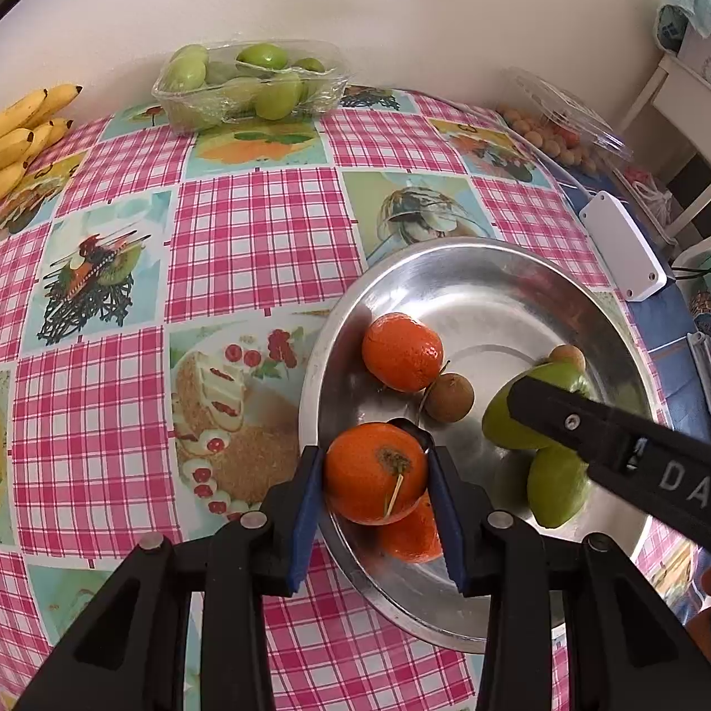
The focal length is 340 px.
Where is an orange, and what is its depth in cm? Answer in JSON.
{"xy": [366, 459], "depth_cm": 10.6}
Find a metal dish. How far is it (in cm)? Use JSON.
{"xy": [500, 305], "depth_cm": 21.9}
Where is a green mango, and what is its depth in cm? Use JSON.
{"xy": [556, 482], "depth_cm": 15.2}
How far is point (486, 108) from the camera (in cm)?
36.9
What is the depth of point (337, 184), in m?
0.234
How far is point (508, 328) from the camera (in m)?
0.216
